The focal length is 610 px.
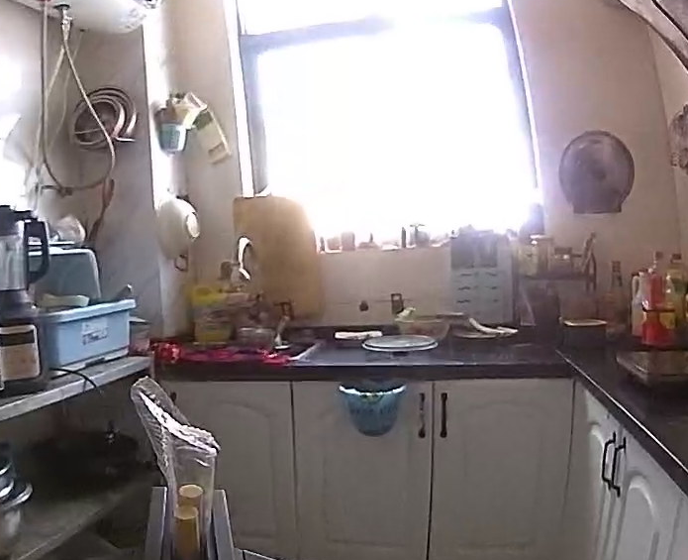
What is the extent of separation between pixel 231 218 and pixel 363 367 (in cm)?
94.4

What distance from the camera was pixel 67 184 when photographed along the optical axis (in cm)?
195.2

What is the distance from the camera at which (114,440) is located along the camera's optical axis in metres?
1.738

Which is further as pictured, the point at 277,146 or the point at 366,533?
the point at 277,146

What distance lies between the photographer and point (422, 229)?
2259mm

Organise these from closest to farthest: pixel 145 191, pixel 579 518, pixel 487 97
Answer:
1. pixel 579 518
2. pixel 145 191
3. pixel 487 97

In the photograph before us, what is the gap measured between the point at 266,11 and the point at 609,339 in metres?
1.853

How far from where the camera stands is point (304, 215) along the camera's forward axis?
2291 mm

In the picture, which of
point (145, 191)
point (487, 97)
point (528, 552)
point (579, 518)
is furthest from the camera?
point (487, 97)

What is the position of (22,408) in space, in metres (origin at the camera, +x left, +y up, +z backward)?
(0.683, -0.270, -1.148)

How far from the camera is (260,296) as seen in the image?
7.289 feet

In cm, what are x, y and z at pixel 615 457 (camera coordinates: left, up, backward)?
(-59.2, -34.1, -115.9)

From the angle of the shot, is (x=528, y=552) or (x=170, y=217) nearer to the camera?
(x=528, y=552)

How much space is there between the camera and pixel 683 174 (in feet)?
6.276

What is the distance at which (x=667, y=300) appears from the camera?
1697mm

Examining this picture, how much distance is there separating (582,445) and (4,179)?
1.855 metres

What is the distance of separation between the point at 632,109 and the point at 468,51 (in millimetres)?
675

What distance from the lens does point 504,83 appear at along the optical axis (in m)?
2.260

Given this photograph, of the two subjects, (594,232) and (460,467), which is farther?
(594,232)

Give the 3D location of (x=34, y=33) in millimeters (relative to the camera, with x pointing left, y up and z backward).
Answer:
(1018, 907, -1812)

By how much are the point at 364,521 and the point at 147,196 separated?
131.9 centimetres

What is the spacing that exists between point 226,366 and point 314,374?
27.0 centimetres

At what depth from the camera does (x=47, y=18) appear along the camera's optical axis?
1690 millimetres
